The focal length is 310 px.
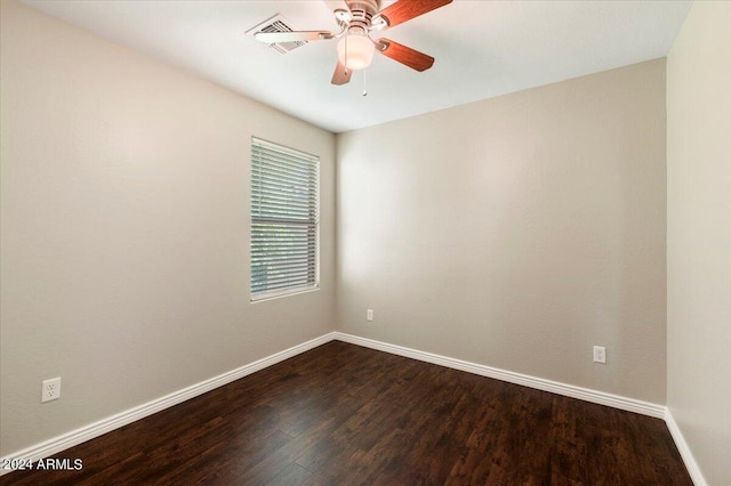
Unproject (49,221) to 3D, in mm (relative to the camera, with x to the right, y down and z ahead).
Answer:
(-1851, -124, 1799)

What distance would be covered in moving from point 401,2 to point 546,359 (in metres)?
2.74

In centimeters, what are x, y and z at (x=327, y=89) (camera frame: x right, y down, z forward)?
(-33, -133, 266)

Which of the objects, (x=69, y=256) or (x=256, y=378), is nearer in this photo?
(x=69, y=256)

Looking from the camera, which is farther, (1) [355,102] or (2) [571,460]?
(1) [355,102]

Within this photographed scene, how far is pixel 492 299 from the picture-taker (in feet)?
9.25

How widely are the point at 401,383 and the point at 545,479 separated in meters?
1.25

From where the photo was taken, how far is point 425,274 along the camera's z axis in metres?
3.21

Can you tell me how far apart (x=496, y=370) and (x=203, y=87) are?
3536 mm

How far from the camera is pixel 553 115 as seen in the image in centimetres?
253

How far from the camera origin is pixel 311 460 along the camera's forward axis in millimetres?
1770

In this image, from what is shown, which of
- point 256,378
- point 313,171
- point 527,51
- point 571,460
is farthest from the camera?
point 313,171

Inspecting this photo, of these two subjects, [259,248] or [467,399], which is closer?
[467,399]

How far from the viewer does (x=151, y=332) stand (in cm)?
223

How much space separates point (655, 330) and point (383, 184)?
2606 millimetres

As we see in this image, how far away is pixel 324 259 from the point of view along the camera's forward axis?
374 centimetres

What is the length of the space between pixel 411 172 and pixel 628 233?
1.90 m

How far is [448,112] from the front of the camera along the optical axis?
3.05 metres

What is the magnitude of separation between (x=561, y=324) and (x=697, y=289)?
101 centimetres

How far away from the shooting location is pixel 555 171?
8.27 feet

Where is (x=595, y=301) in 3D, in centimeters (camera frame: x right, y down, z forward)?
(178, 45, 237)

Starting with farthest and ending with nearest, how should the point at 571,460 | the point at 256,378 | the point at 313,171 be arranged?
the point at 313,171
the point at 256,378
the point at 571,460

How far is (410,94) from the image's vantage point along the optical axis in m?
2.74
